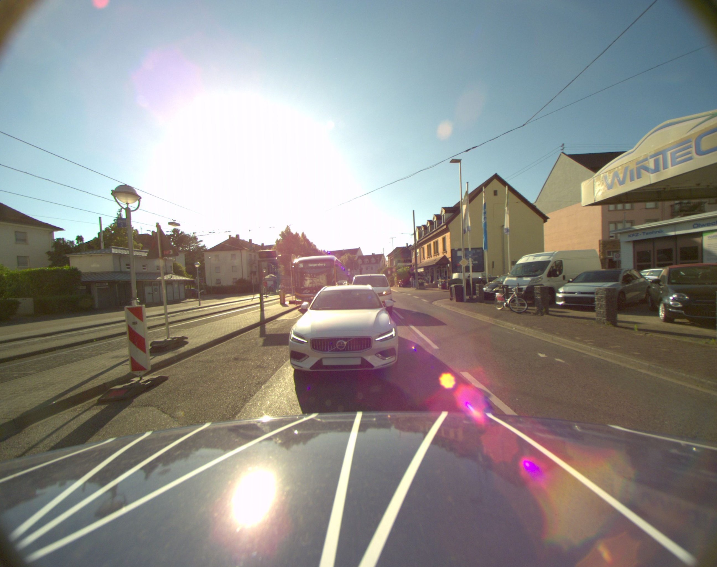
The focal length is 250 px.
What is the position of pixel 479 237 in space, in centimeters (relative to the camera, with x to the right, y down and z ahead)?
(1406, -566, 2950)

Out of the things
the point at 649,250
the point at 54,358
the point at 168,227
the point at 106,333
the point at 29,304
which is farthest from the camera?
the point at 29,304

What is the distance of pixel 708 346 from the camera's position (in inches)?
199

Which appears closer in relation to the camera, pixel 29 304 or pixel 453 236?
pixel 29 304

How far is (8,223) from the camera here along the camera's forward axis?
29000 millimetres

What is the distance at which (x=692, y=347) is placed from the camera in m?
5.12

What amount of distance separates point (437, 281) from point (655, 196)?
91.6 feet

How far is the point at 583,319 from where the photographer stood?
827 cm

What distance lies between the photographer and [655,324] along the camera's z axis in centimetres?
707

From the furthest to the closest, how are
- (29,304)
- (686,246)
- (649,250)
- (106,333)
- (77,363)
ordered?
(29,304) > (649,250) > (686,246) > (106,333) > (77,363)

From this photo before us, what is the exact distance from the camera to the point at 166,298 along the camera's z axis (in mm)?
29530

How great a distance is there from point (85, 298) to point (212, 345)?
23258 mm

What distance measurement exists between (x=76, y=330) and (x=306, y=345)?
13949 millimetres

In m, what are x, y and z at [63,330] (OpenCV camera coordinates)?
(-13.47, 2.02, 11.45)

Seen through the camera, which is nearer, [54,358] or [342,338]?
[342,338]

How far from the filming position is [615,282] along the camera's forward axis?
993 centimetres

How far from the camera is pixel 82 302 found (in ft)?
67.3

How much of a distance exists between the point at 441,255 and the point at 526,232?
32.0 ft

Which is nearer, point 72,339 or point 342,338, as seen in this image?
point 342,338

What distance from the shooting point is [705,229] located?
1317 cm

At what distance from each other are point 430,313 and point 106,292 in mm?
30715

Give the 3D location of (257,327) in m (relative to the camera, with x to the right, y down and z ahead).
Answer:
(-3.90, 1.56, 9.54)

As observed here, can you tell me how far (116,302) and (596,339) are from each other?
33472 millimetres
